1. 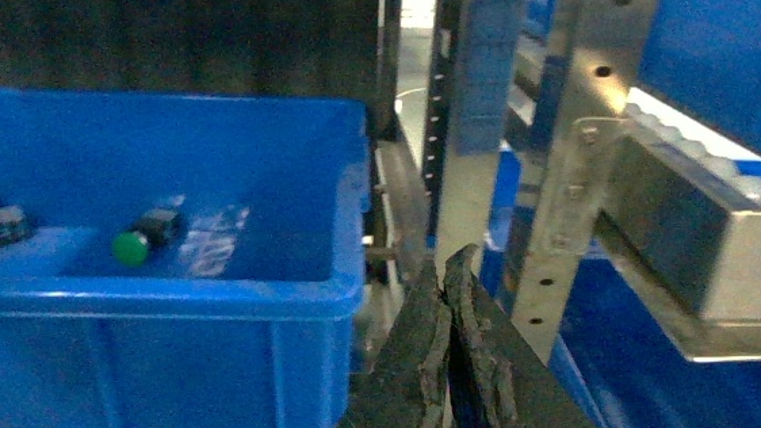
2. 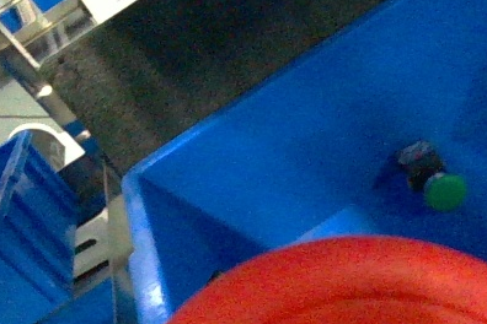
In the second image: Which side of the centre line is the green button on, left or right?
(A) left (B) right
B
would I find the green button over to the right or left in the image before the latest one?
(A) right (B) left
B
